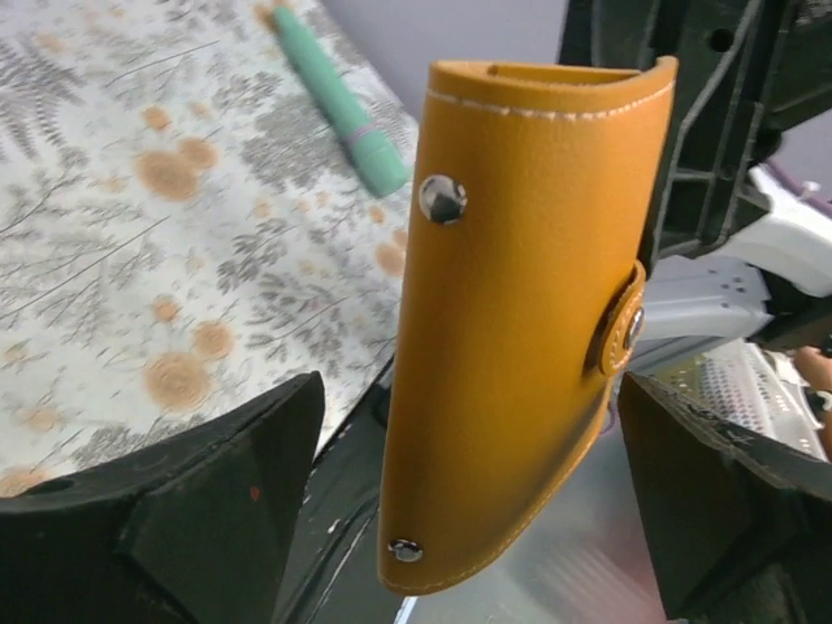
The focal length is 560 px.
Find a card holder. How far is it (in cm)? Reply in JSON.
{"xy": [542, 133], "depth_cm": 7.2}
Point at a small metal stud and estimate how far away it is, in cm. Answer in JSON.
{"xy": [443, 198], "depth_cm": 7.6}
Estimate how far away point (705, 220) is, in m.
0.197
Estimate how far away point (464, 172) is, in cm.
7.5
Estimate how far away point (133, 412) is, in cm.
34.8
